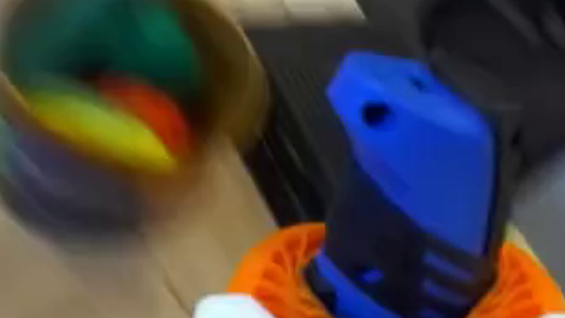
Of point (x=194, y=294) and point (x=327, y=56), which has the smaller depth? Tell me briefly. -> Point (x=194, y=294), by the look of it.
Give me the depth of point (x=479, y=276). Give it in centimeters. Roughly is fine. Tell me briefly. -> Around 14 centimetres.
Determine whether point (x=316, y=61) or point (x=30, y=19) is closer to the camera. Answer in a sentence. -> Point (x=30, y=19) sits closer.
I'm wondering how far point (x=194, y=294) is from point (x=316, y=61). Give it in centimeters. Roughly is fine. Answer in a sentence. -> They're about 18 centimetres apart.
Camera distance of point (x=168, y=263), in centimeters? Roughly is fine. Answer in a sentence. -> It's about 42 centimetres away.
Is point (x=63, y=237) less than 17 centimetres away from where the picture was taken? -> No.
